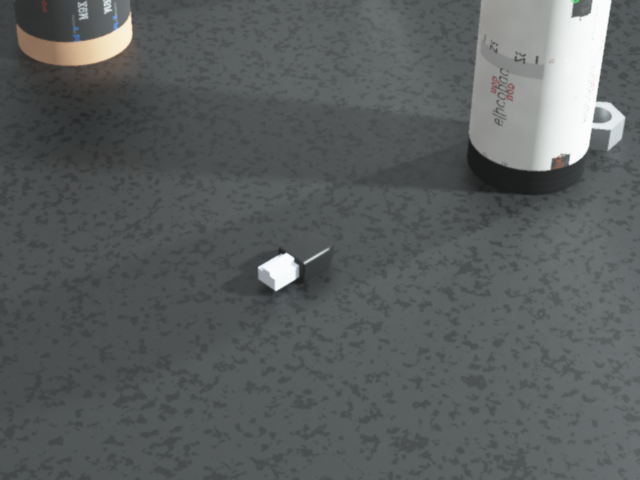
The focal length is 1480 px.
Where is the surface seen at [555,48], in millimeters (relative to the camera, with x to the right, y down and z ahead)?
(109, -88, 683)

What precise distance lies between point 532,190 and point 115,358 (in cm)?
22.9

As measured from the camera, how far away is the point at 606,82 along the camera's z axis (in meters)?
0.820

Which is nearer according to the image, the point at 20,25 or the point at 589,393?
the point at 589,393

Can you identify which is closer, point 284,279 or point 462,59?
point 284,279

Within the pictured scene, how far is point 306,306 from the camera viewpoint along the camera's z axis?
0.665 metres

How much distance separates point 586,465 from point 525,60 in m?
0.200

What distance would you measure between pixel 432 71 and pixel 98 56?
0.187 m

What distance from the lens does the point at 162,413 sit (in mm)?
610

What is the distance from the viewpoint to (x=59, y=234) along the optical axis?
704mm

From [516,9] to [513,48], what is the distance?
0.020 m

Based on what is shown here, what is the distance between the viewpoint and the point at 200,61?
32.71 inches

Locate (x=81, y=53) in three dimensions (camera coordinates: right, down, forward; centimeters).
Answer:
(-13.2, -10.4, 82.1)

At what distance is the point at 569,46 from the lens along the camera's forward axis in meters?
0.684

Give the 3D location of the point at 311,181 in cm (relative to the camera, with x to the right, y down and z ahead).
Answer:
(-0.4, -2.9, 74.1)

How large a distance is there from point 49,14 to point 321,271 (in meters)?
0.236

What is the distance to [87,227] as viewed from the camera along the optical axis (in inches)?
27.90

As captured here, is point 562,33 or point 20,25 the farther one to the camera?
point 20,25

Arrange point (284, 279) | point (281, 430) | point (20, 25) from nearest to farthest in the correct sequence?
point (281, 430)
point (284, 279)
point (20, 25)

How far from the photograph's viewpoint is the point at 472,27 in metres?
0.866

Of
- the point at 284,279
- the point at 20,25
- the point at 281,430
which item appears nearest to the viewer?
the point at 281,430

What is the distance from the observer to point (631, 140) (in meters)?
0.775

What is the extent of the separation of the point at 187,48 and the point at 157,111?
0.220ft
